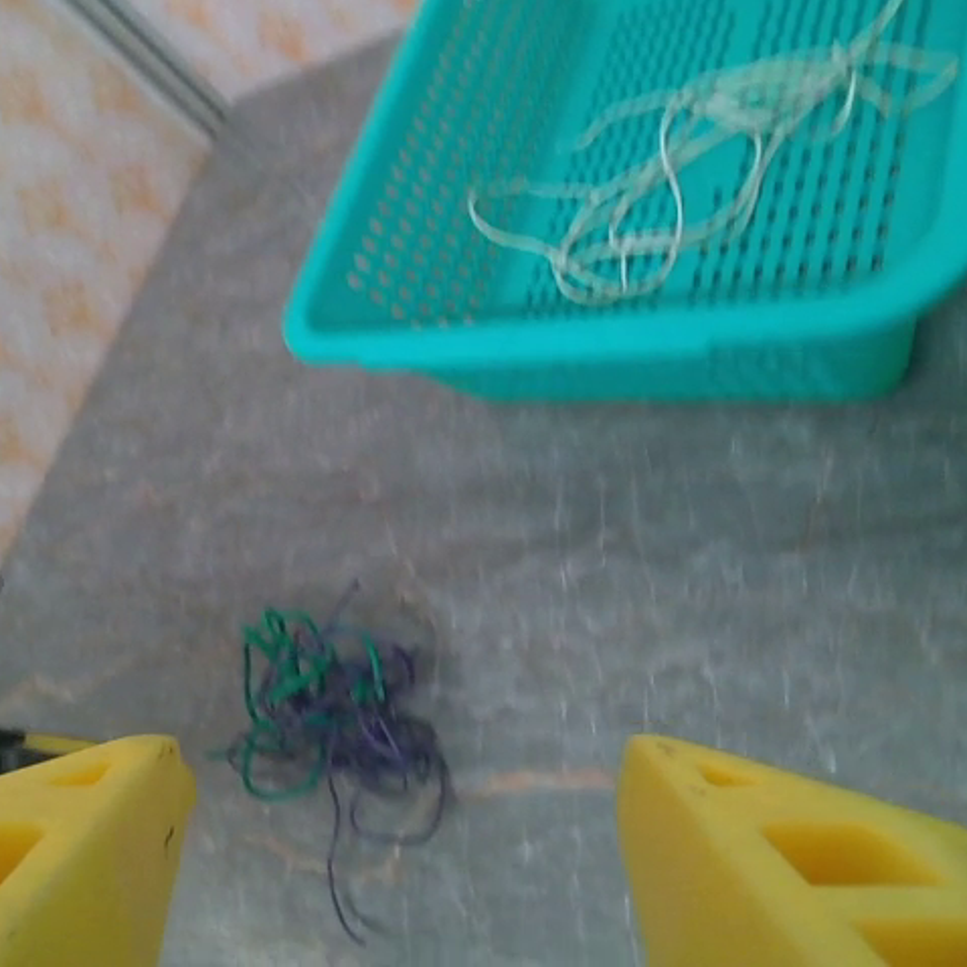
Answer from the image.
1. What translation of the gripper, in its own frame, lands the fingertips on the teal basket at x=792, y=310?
Move the gripper 0.103 m right, 0.021 m up and 0.137 m forward.
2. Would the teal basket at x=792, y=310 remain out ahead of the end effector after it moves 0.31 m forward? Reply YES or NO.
NO
